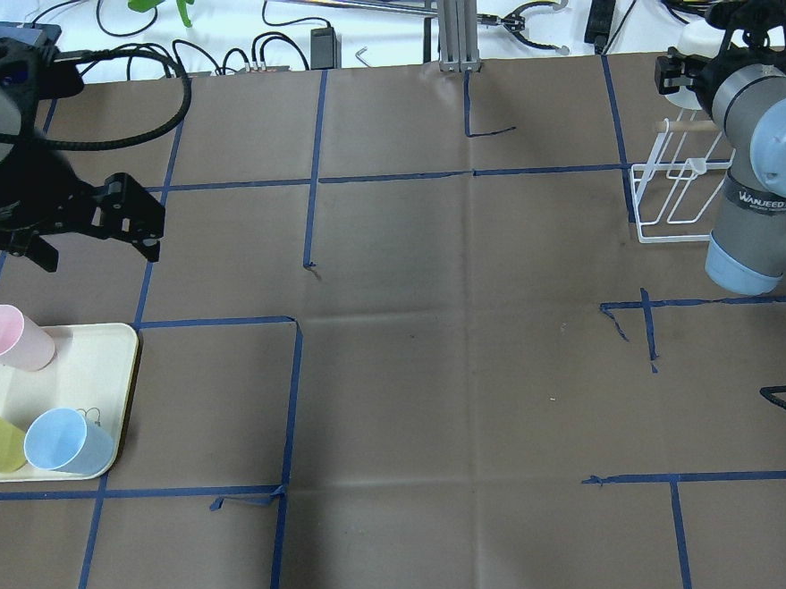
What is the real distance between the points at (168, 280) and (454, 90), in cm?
55.0
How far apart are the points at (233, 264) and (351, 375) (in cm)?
26.6
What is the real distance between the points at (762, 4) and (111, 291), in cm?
91.3
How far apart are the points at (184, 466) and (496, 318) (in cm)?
45.7
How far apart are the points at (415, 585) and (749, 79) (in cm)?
65.1
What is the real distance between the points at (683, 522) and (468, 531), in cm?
26.0
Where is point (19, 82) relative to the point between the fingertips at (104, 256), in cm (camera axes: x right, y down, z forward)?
2.2, -10.5, -14.1
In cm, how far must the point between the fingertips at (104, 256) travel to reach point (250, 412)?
33.1
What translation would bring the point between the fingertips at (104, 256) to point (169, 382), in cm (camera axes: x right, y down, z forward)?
-7.8, 14.4, 29.8
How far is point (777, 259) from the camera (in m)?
0.60
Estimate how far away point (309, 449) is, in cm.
81.8
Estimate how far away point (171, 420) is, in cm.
83.9
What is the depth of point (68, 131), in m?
1.07
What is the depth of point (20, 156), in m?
0.42
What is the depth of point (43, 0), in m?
1.31
